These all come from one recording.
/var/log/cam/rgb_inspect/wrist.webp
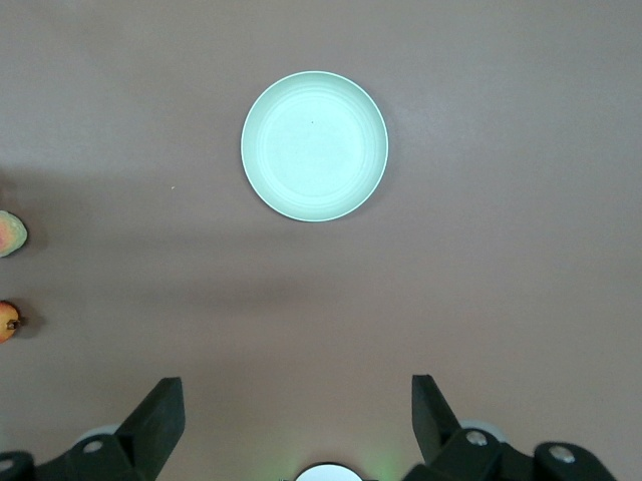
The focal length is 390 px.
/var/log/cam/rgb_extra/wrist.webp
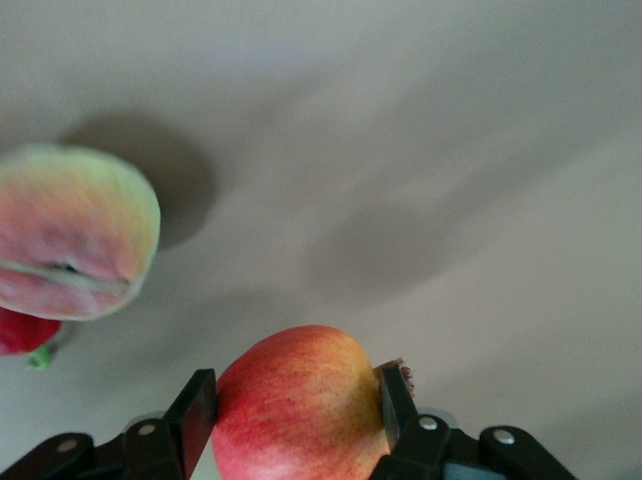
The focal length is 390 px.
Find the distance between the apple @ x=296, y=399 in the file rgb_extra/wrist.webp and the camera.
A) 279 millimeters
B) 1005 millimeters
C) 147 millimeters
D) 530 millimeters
C
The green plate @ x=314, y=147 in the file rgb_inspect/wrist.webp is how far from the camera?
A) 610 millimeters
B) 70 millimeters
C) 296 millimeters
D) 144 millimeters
A
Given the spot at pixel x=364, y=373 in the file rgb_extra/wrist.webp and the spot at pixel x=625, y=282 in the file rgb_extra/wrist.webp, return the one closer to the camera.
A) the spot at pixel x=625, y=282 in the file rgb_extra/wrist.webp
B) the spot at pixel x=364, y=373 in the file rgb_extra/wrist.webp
B
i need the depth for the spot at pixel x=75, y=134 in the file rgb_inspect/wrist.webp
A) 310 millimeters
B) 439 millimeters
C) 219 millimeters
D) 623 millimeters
D
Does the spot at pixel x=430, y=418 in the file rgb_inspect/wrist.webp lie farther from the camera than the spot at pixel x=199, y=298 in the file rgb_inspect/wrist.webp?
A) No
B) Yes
A
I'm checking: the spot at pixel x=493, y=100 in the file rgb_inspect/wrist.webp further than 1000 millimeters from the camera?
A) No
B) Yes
A
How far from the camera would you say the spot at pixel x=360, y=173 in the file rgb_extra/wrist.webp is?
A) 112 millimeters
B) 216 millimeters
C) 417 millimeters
B
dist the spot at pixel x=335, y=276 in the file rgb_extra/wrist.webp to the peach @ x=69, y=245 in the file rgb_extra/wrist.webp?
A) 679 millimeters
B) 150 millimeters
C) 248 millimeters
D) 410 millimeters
B
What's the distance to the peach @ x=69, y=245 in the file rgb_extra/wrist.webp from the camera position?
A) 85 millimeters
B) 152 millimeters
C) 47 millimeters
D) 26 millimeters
B
